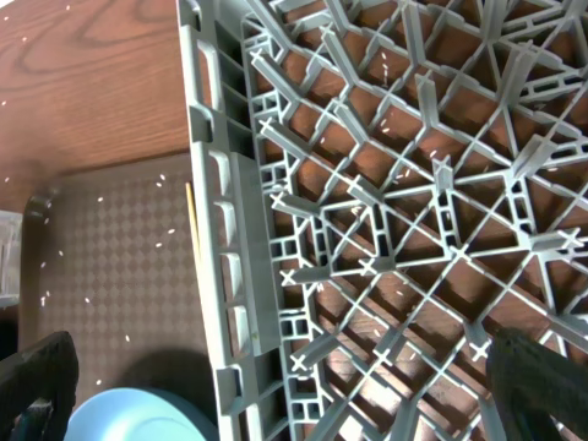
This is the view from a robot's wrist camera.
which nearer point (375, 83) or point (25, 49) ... Point (375, 83).
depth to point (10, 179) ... 0.509 m.
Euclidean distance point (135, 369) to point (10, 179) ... 0.313 m.
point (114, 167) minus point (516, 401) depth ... 0.366 m.
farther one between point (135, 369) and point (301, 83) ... Point (135, 369).
